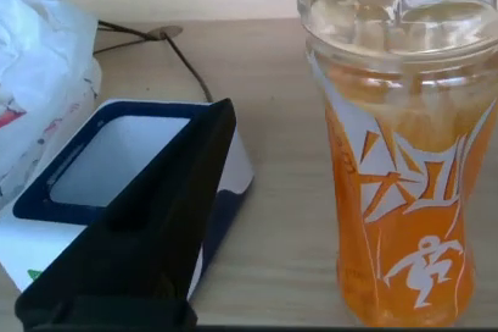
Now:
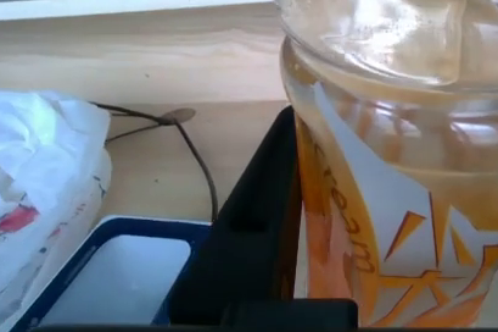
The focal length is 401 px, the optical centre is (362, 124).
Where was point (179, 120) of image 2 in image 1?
[169, 34]
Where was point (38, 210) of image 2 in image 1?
[28, 112]
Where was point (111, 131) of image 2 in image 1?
[98, 43]
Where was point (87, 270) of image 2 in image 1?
[92, 145]
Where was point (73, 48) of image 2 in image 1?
out of view
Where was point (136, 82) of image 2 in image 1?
out of view
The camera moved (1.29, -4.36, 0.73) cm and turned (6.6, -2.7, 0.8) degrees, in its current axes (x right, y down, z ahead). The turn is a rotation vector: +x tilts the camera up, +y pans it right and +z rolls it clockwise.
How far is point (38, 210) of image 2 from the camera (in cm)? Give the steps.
Same point in image 1: (28, 112)
Lens distortion: small
Without the rotation = (28, 112) rotated by (-6.6, 2.7, -0.8) degrees = (58, 162)
Parallax in y = 162 - 210 = -48 px
Pixels from centre = 162 - 124 = 38 px
Depth = (focal length · move down - pixels from centre · move ahead) / parallax = (401 · (-4.36) - 38 · 0.73) / (-48) = (-1748.36 - 27.74) / (-48) = -1776.1 / (-48) = 37.0 cm
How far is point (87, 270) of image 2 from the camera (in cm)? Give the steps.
Same point in image 1: (92, 145)
Lens distortion: small
Without the rotation = (92, 145) rotated by (-6.6, 2.7, -0.8) degrees = (116, 194)
Parallax in y = 194 - 270 = -76 px
Pixels from centre = 194 - 124 = 70 px
Depth = (focal length · move down - pixels from centre · move ahead) / parallax = (401 · (-4.36) - 70 · 0.73) / (-76) = (-1748.36 - 51.1) / (-76) = -1799.46 / (-76) = 23.7 cm
